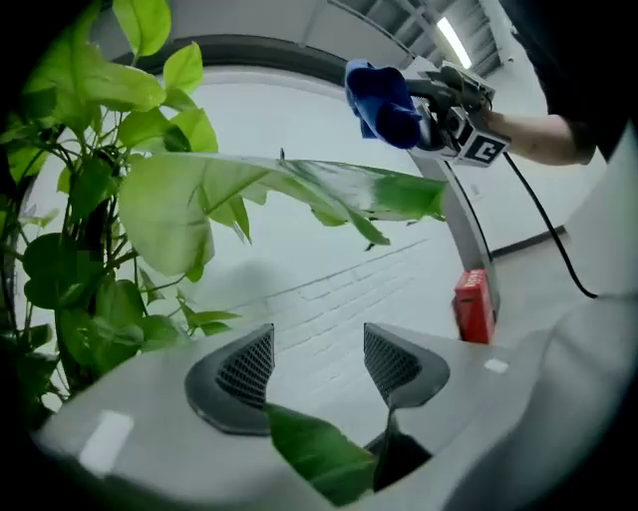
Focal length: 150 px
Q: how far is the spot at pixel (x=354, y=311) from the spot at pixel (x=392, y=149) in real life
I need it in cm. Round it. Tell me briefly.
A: The distance from the spot at pixel (x=392, y=149) to the spot at pixel (x=354, y=311) is 146cm.
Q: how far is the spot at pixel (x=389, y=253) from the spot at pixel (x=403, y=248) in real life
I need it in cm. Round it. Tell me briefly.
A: The distance from the spot at pixel (x=403, y=248) to the spot at pixel (x=389, y=253) is 13cm.
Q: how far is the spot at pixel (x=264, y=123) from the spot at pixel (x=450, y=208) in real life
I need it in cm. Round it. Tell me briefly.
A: The distance from the spot at pixel (x=450, y=208) to the spot at pixel (x=264, y=123) is 164cm.
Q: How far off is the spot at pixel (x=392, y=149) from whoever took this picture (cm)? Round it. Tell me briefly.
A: Seen from the camera, the spot at pixel (x=392, y=149) lies at a depth of 118cm.
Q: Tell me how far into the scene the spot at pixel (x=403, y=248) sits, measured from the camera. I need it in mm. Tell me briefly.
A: The range from the camera to the spot at pixel (x=403, y=248) is 810mm.
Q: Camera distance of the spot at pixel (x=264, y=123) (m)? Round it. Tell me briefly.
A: Measured from the camera, the spot at pixel (x=264, y=123) is 0.69m away.
